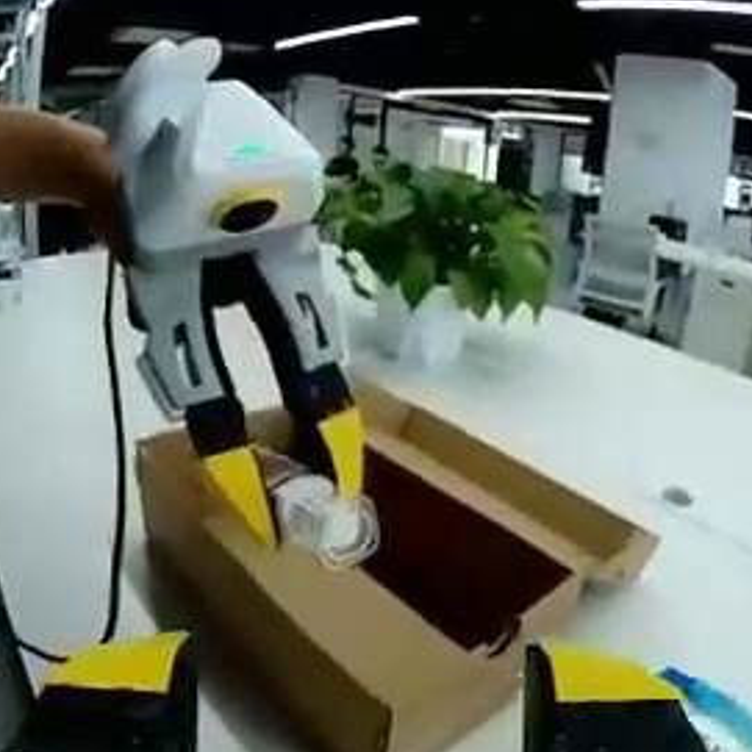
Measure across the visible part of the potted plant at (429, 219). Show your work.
Real span ≈ 24.8 cm
Edge pixels: (400, 162), (480, 317)
Apparent span = √((480 - 400)² + (317 - 162)²) = 174 px
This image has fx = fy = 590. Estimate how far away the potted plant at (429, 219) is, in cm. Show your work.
Distance from the camera = focal length × real span / apparent span = 590 × 24.8 / 174 = 84.1 cm
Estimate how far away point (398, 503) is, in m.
0.423
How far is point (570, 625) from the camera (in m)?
0.385
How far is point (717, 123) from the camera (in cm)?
444.0
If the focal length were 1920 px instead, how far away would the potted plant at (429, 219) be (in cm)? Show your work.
Distance from the camera = focal length × real span / apparent span = 1920 × 24.8 / 174 = 273.7 cm
